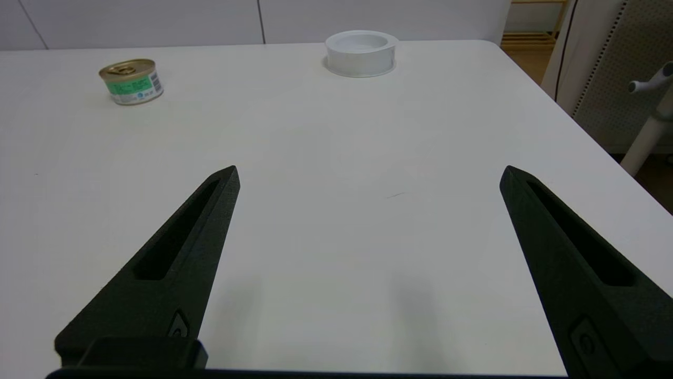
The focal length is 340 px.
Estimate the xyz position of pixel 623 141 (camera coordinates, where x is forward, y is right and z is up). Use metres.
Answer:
(1.269, 1.078, 0.187)

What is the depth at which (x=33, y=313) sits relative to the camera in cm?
21.3

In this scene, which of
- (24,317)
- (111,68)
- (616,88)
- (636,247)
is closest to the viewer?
(24,317)

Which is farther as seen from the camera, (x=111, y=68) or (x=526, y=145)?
(x=111, y=68)

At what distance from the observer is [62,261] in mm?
244

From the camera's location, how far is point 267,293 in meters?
0.22

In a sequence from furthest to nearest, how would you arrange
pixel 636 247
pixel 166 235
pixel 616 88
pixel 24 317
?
pixel 616 88 → pixel 636 247 → pixel 24 317 → pixel 166 235

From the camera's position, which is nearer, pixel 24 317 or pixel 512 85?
pixel 24 317

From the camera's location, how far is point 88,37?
59.0 cm

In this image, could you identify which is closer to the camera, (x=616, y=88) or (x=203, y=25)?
(x=203, y=25)

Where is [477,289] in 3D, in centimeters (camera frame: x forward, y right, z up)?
(22.5, 9.3, -6.5)

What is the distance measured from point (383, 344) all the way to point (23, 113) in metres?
0.50

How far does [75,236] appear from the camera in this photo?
0.26 m

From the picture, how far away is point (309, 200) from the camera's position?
292 millimetres

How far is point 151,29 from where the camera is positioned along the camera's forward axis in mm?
587

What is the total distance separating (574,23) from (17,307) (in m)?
1.41

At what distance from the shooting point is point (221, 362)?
0.627 ft

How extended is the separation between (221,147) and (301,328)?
0.22 m

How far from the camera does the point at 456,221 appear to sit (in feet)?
0.89

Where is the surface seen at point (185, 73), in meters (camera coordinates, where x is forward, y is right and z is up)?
(0.506, -0.227, 0.176)

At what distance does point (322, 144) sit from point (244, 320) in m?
0.20

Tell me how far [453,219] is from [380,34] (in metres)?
0.37

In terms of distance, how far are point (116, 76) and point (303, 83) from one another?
230 mm
